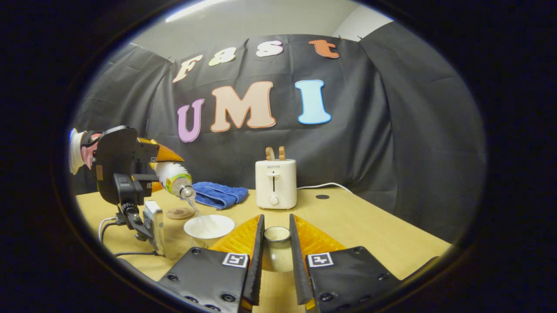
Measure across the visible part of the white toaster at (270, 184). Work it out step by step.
Real size ≈ 13.6 cm
Endpoints: (255, 184), (296, 184)
Size in the image = 296 − 255 = 41 px
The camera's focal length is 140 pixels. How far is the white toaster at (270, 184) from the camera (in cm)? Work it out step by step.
Depth = focal length × real size / size in the image = 140 × 13.6 / 41 = 46.4 cm
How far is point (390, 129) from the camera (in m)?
0.568
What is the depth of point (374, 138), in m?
0.601
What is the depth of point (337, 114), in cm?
67.3
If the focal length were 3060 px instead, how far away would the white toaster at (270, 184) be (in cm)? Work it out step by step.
Depth = focal length × real size / size in the image = 3060 × 13.6 / 41 = 1015.0 cm
